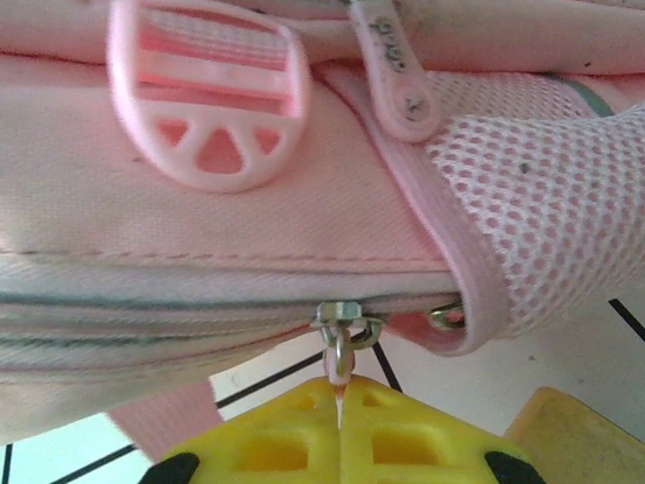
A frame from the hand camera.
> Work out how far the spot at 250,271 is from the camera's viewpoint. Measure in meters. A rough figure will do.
Depth: 0.07 m.
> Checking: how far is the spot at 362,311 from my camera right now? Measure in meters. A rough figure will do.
Depth: 0.08 m.
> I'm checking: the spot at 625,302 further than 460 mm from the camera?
No.
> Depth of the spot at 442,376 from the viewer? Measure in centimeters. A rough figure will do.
20 cm.
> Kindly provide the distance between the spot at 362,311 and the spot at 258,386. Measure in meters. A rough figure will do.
The distance is about 0.16 m.
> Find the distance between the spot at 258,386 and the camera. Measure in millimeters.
It's about 223 mm away.
